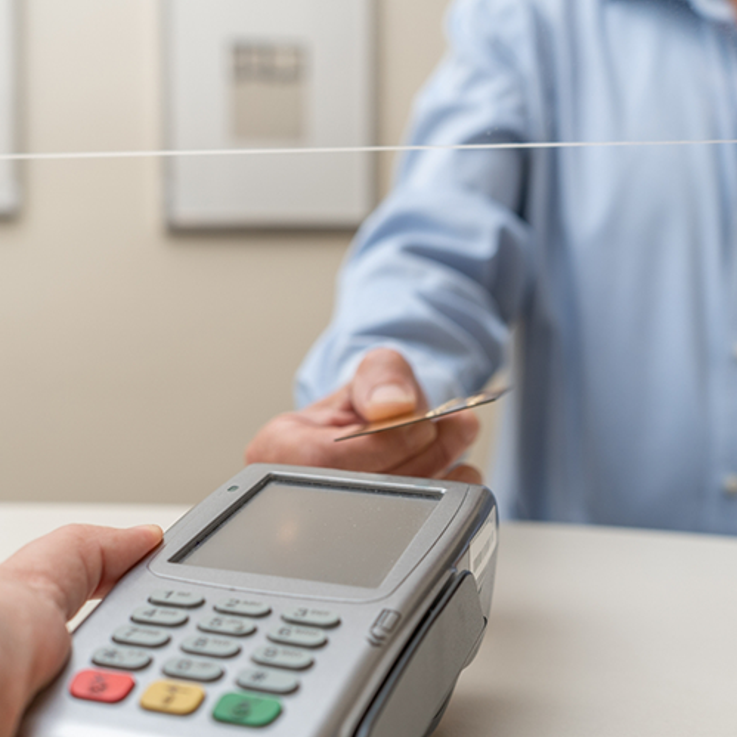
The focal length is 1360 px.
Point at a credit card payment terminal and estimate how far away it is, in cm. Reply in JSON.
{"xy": [248, 696], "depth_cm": 30.4}
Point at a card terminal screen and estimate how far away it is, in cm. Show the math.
Location: (316, 533)
Edge pixels: (175, 557), (426, 519)
Size in the image = √((426 - 175)² + (557 - 519)²) = 254 px
Real size ≈ 7.0 cm
Depth = focal length · real size / size in the image = 1360 · 7.0 / 254 = 37.5 cm
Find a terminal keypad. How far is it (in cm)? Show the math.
Location: (210, 656)
Edge pixels: (71, 683), (325, 644)
Size in the image = √((325 - 71)² + (683 - 644)²) = 257 px
Real size ≈ 6.1 cm
Depth = focal length · real size / size in the image = 1360 · 6.1 / 257 = 32.3 cm
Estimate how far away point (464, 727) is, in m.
0.382
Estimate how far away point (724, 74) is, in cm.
44.9
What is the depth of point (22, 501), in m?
0.498
